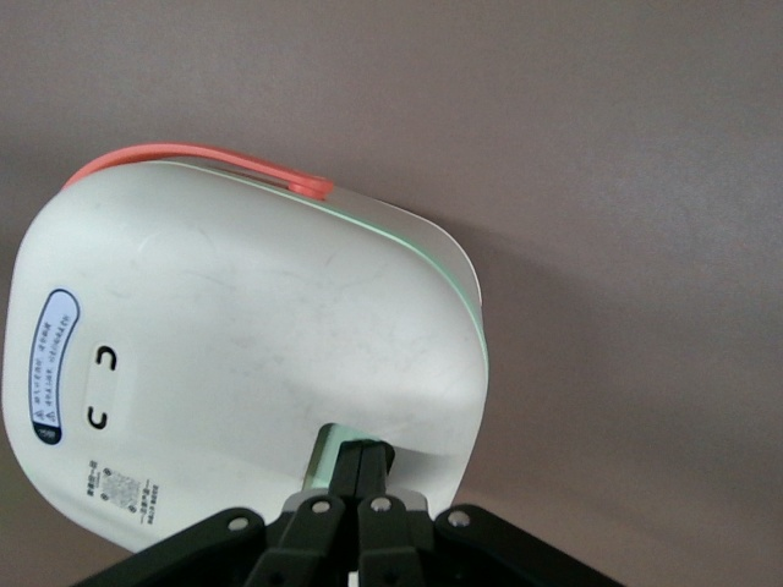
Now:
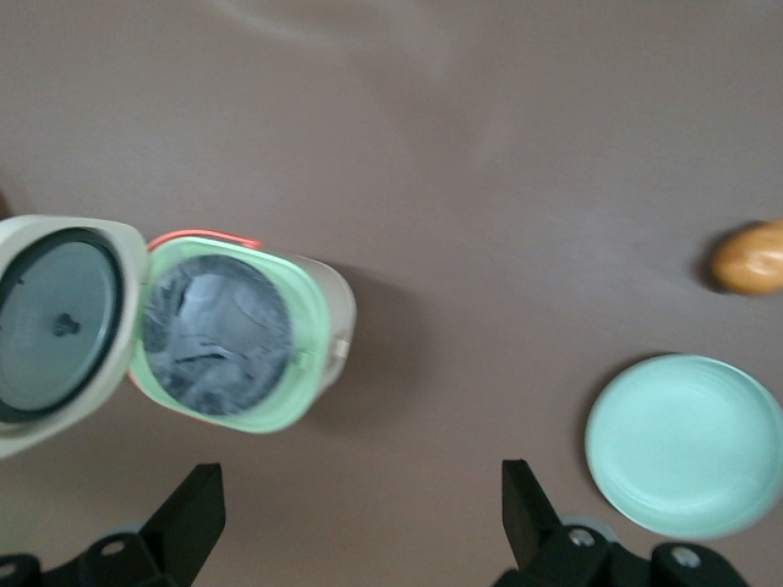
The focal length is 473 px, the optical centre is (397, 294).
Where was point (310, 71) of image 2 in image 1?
out of view
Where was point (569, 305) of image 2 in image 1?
out of view
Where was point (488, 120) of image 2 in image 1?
out of view
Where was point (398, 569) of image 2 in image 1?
out of view
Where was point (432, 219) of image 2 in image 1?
[640, 156]
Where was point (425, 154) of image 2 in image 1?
[648, 21]
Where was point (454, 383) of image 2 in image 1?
[628, 446]
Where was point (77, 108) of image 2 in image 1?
out of view
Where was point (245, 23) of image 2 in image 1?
out of view
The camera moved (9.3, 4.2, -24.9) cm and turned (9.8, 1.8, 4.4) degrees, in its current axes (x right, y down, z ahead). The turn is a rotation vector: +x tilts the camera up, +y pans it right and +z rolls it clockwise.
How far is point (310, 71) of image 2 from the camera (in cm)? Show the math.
Match in image 1: out of view, so can't triangulate
Depth by eye ≈ 56.0 cm
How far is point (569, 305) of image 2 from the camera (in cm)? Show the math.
Match in image 1: out of view, so can't triangulate
Depth by eye ≈ 53.2 cm
